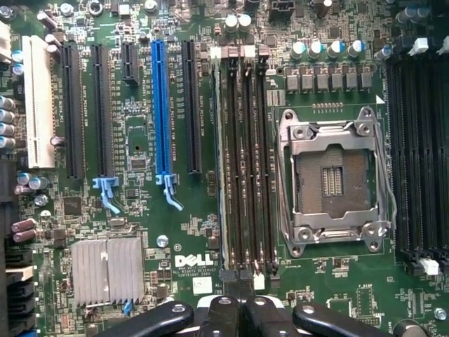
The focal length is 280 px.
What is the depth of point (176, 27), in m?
0.19
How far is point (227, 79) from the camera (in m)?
0.19
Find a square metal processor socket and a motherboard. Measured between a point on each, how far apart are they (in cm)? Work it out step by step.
Square metal processor socket: at (330, 179), depth ≈ 19.3 cm
Motherboard: at (140, 140), depth ≈ 19.3 cm
Offset in the image plane ≈ 13.6 cm
Depth offset = 19.3 − 19.3 = 0.0 cm
Straight-line distance = √(offset in the image plane² + depth offset²) = √(13.6² + 0.0²) = 13.6 cm
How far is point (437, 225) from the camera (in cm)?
19.6
